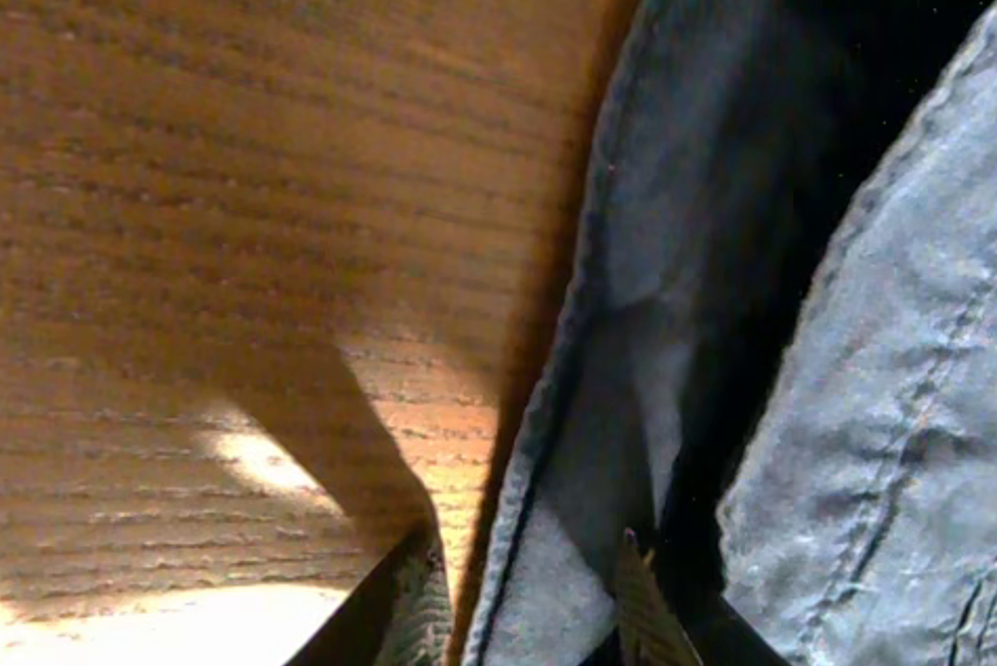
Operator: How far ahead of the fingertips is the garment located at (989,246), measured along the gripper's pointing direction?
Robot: Roughly 4.8 centimetres.
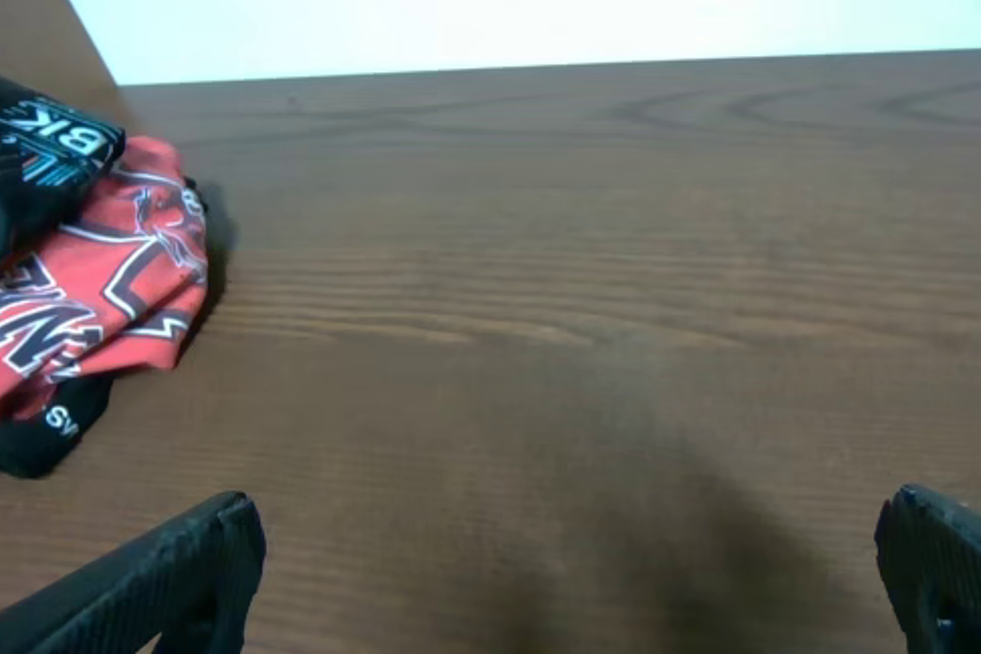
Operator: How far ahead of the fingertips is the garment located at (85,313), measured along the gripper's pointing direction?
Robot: Roughly 20.0 centimetres.
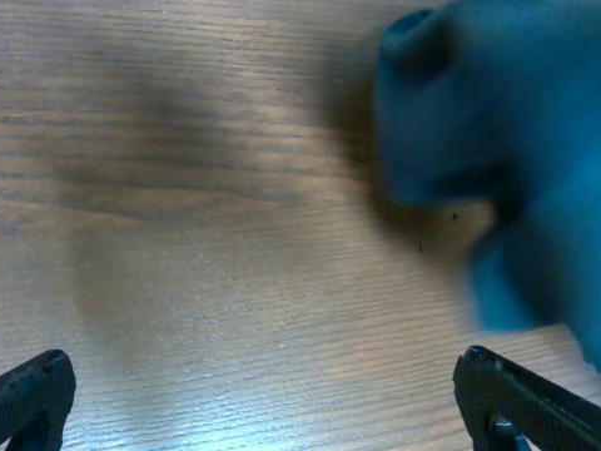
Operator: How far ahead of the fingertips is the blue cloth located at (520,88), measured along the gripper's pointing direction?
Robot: Roughly 11.2 centimetres.
